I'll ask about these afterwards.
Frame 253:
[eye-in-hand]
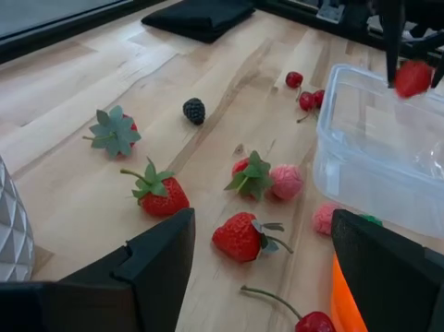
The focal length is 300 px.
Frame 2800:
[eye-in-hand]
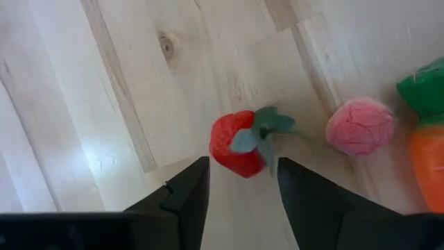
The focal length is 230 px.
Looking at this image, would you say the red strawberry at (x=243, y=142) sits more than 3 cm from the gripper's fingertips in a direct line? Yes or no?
No.

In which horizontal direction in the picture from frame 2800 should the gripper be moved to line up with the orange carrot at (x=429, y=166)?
right

